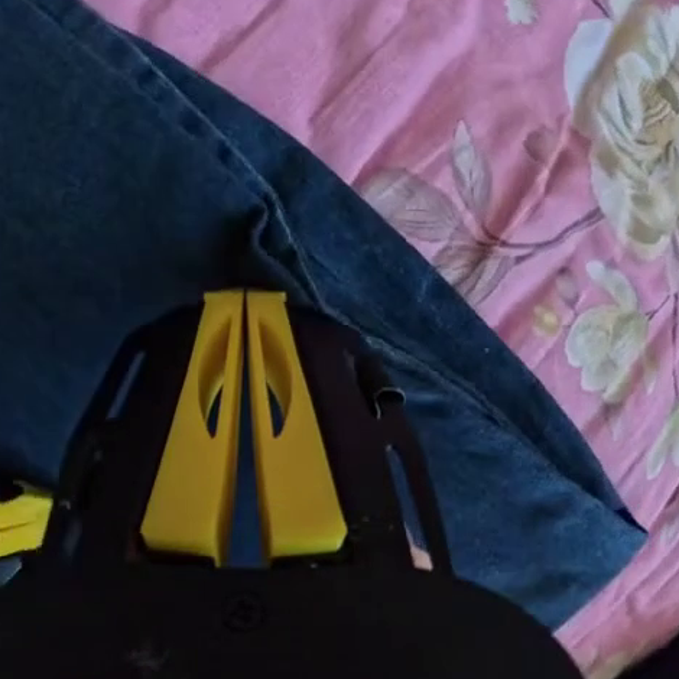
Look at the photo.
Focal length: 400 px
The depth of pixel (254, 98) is 6.2 inches.
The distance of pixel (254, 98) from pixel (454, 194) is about 4.0 inches.
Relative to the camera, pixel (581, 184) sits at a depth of 7.2 inches.
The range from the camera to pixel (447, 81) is 6.7 inches.
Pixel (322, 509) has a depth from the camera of 2.7 inches.
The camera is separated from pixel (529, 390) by 7.5 inches.
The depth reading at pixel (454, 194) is 7.0 inches.
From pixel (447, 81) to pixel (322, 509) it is 7.5 inches.
